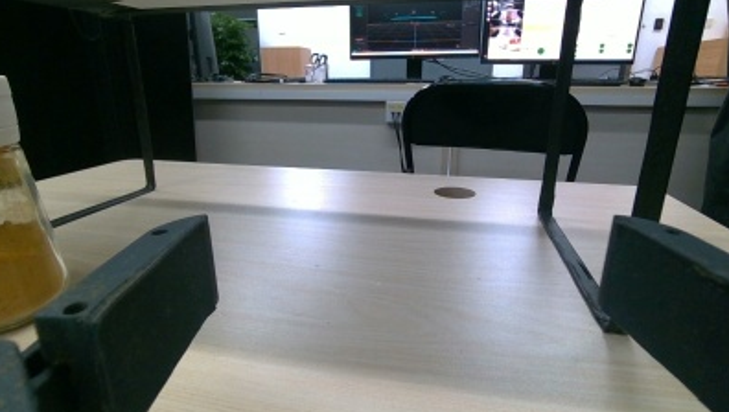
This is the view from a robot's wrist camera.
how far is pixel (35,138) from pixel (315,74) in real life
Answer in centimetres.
Around 112.0 cm
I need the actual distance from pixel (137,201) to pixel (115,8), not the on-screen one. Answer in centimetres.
Around 22.3 cm
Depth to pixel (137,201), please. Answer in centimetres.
Around 50.1 cm
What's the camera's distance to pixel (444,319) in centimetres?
Around 26.1 cm
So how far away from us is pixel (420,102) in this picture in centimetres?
Around 102.6 cm
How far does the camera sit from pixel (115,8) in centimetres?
Around 44.6 cm
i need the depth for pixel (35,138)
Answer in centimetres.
Around 129.0 cm
